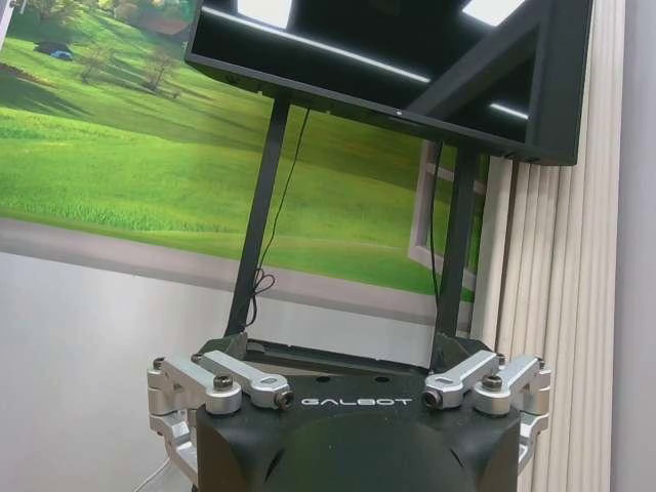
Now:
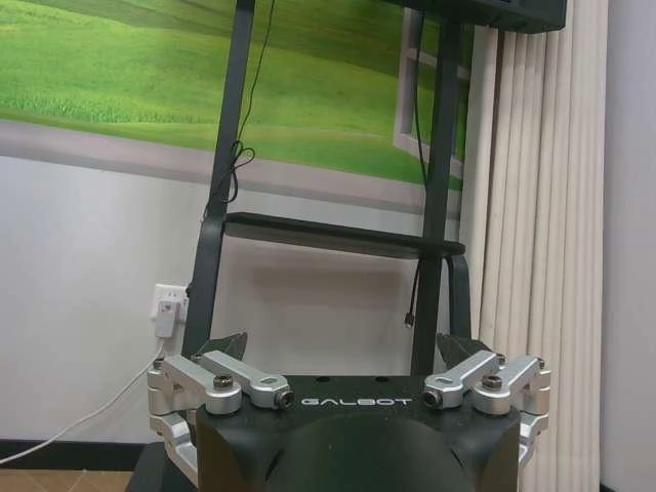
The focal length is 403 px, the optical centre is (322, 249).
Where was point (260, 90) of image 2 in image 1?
[285, 203]
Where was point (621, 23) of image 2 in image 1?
[632, 152]
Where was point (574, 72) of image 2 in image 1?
[586, 198]
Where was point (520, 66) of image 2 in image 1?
[533, 193]
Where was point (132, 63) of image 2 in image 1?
[168, 175]
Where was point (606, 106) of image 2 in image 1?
[618, 229]
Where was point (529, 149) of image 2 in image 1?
[540, 273]
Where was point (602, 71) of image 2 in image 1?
[613, 197]
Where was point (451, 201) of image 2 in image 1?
[462, 312]
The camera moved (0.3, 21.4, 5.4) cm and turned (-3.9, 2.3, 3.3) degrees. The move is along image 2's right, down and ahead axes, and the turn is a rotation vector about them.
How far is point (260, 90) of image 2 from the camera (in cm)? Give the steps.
Match in image 1: (285, 203)
Lens distortion: small
Without the rotation = (285, 203) rotated by (3.9, -2.3, -3.3) degrees = (265, 177)
Shift in y = 177 - 90 = 87 px
Pixels from centre = 177 - 249 = -72 px
Depth = (focal length × move down - pixels from centre × move ahead) / shift = (403 × 21.4 - (-72) × 5.4) / 87 = (8624.2 - (-388.8)) / 87 = 9013 / 87 = 103.6 cm
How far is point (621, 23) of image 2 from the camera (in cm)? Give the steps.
Match in image 1: (632, 152)
Lens distortion: small
Without the rotation = (632, 152) rotated by (3.9, -2.3, -3.3) degrees = (606, 109)
Shift in y = 109 - 23 = 86 px
Pixels from centre = 109 - 249 = -140 px
Depth = (focal length × move down - pixels from centre × move ahead) / shift = (403 × 21.4 - (-140) × 5.4) / 86 = (8624.2 - (-756)) / 86 = 9380.2 / 86 = 109.1 cm
